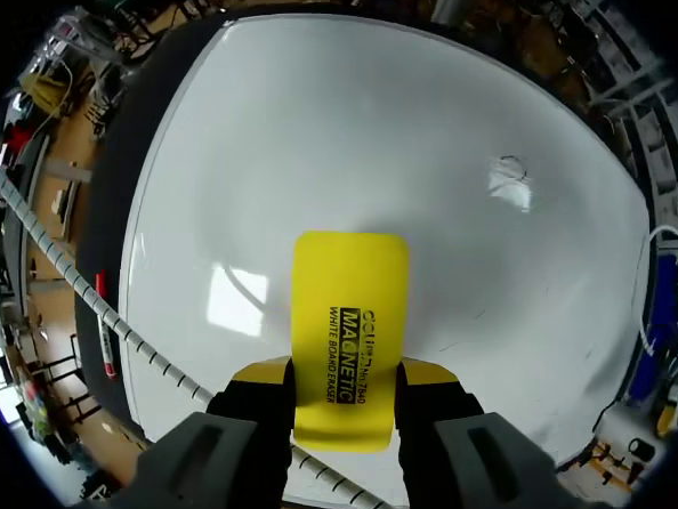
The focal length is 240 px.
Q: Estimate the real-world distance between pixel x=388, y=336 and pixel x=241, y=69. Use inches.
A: 10.9 in
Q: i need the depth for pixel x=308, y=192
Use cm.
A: 17.9 cm
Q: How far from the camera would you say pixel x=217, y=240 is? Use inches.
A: 7.1 in
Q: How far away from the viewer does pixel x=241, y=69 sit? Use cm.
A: 18.4 cm
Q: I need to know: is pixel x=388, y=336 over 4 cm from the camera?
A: yep
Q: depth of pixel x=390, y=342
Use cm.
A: 8.8 cm
